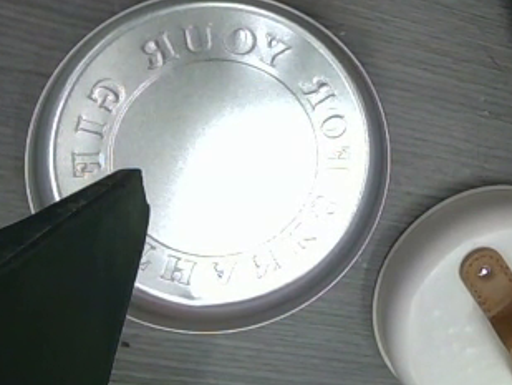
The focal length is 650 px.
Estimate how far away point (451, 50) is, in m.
0.273
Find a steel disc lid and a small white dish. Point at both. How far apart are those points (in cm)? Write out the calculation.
Steel disc lid: at (247, 116), depth ≈ 26.1 cm
Small white dish: at (438, 342), depth ≈ 27.2 cm
Difference in the image plane ≈ 12.3 cm
Depth difference = 27.2 - 26.1 = 1.1 cm
Distance = √(difference in the image plane² + depth difference²) = √(12.3² + 1.1²) = 12.3 cm
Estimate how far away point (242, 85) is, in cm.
25.8
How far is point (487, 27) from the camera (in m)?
0.273
